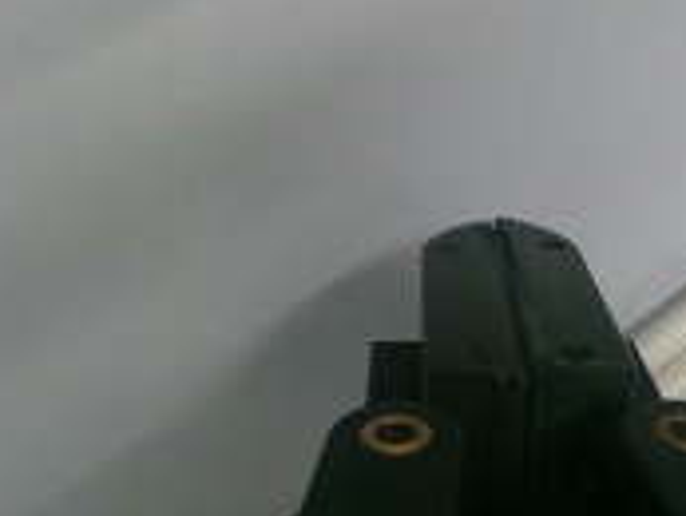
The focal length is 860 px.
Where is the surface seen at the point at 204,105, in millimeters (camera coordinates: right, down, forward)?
(-20, -23, 130)

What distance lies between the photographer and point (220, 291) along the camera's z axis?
0.397ft

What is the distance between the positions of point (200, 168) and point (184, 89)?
13mm

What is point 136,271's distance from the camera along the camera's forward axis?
122 mm

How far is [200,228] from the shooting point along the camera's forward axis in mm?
124

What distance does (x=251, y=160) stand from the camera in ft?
0.417

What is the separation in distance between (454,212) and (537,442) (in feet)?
0.182

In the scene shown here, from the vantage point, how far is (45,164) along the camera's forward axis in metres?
0.128

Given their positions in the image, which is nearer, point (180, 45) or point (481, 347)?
point (481, 347)

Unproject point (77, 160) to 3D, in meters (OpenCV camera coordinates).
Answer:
(-0.038, -0.014, 0.128)

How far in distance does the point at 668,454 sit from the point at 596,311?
20 millimetres

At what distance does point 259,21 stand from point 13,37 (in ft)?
0.122

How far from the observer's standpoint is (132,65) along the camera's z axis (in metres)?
0.132

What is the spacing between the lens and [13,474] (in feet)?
0.375

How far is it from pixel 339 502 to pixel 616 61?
0.095m

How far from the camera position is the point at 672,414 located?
6.9cm

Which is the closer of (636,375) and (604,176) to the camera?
(636,375)

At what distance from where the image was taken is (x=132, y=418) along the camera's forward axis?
0.116 metres

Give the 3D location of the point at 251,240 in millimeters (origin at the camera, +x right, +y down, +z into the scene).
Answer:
(-13, -3, 123)

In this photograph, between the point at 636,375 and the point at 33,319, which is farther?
the point at 33,319

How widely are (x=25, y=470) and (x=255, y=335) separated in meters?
0.034
